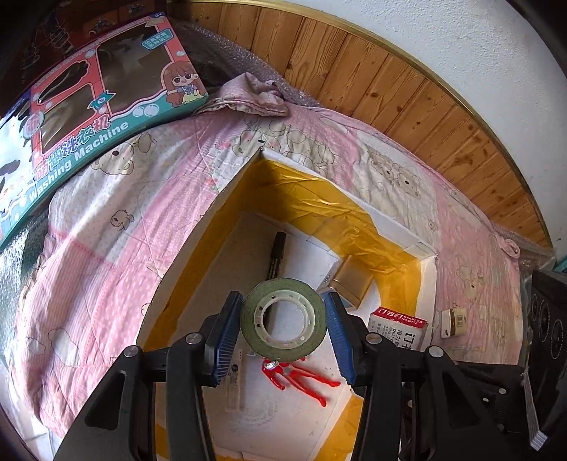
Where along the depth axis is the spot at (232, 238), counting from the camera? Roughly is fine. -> 27 centimetres.
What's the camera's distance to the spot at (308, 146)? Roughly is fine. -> 38 centimetres.
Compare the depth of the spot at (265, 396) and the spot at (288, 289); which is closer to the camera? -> The spot at (288, 289).
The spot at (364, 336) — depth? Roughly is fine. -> 8 centimetres.
